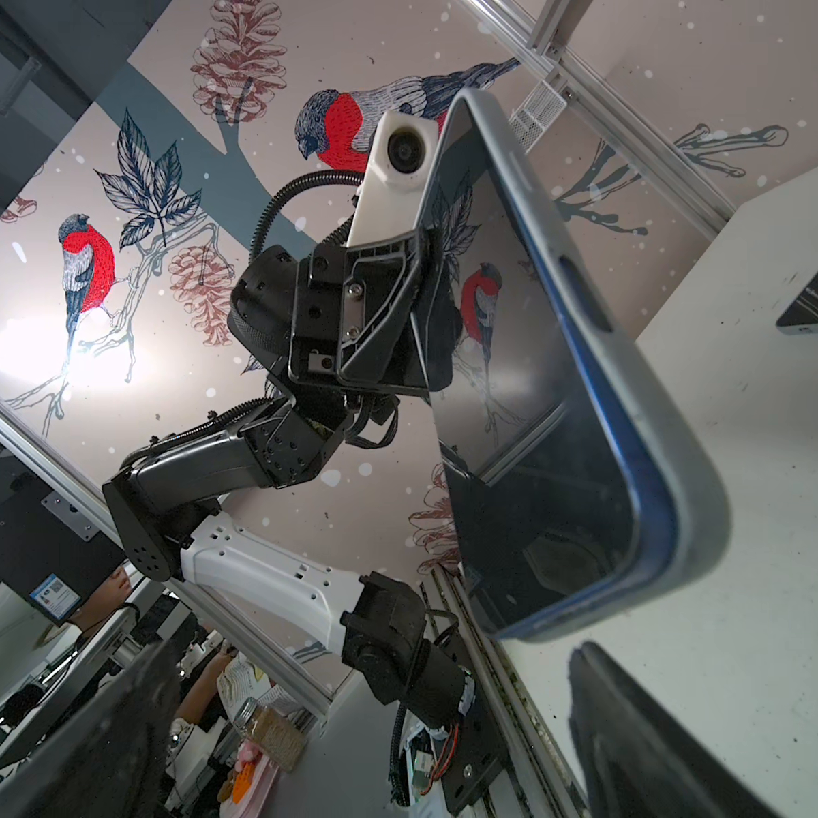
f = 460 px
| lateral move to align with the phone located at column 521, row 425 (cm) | right by 3.6 |
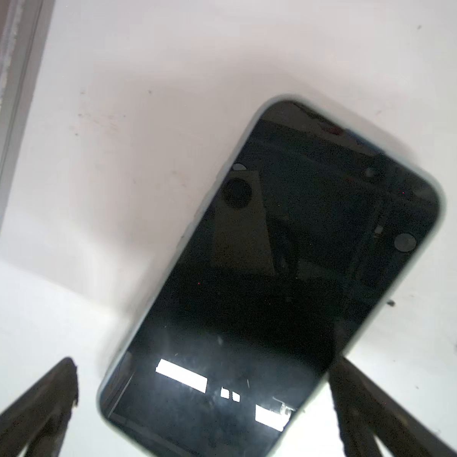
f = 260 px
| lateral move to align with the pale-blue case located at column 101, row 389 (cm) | left by 4.5 |
